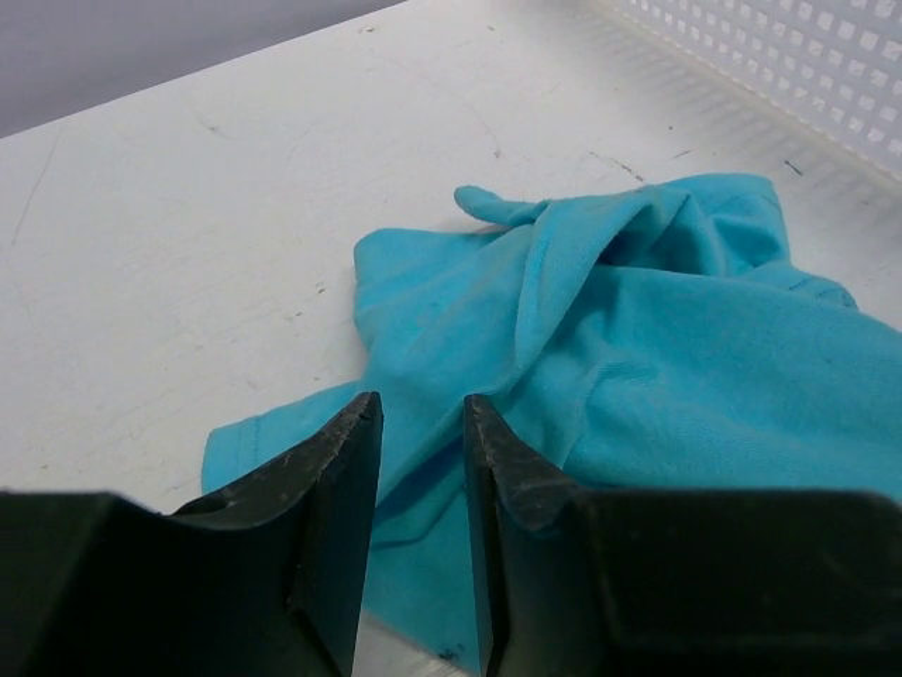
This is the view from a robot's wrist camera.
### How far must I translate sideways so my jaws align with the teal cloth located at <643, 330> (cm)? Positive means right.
+6.1

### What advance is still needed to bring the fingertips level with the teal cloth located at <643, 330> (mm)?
18

